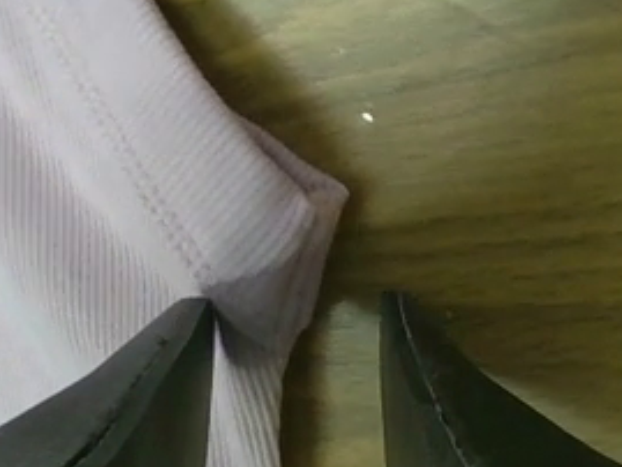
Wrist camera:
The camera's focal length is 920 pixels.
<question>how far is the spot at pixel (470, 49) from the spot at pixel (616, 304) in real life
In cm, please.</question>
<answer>4.3 cm</answer>
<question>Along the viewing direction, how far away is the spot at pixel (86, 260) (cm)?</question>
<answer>17.5 cm</answer>
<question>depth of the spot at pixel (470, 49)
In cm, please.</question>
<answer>12.8 cm</answer>
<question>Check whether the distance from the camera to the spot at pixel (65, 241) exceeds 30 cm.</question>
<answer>No</answer>
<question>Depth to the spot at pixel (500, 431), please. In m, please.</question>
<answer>0.089 m</answer>
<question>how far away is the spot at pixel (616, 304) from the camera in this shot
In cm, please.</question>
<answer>13.3 cm</answer>
